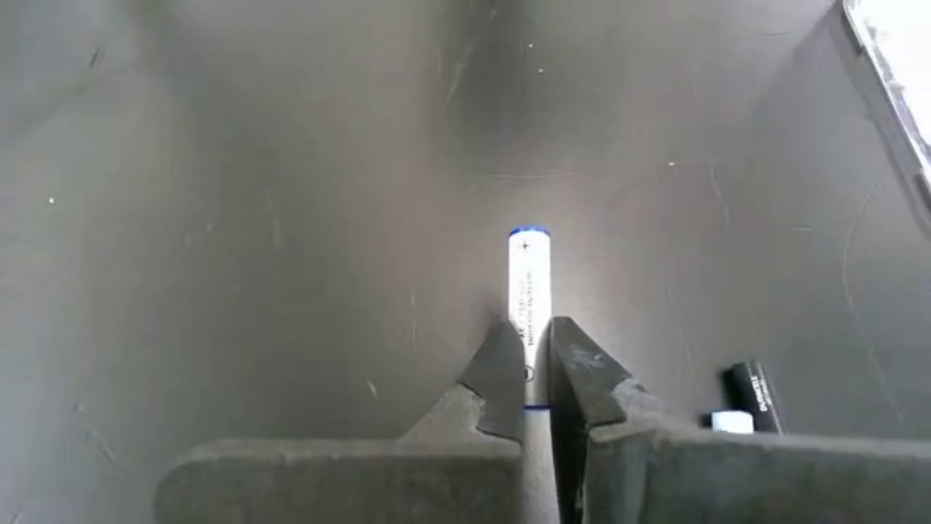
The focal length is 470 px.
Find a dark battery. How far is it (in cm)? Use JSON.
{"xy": [751, 383], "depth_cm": 13.9}
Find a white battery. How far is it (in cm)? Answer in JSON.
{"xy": [528, 242], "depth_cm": 12.0}
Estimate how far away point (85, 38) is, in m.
0.182
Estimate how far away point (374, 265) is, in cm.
15.1
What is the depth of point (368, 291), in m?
0.148
